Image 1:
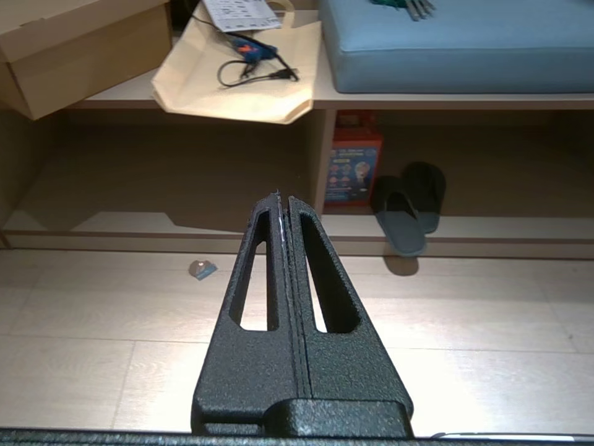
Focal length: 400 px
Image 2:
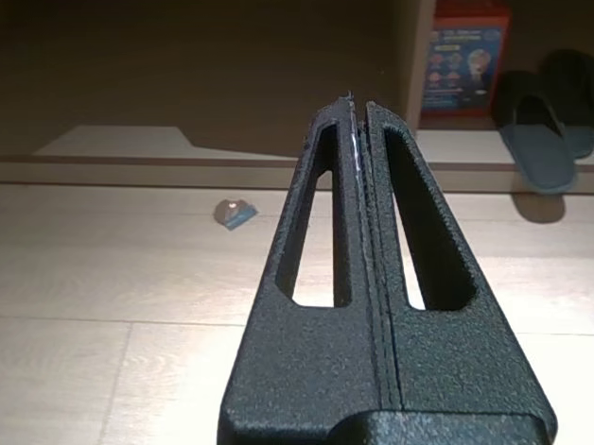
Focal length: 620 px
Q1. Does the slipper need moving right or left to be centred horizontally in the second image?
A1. left

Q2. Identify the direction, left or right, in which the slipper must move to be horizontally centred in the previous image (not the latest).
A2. left

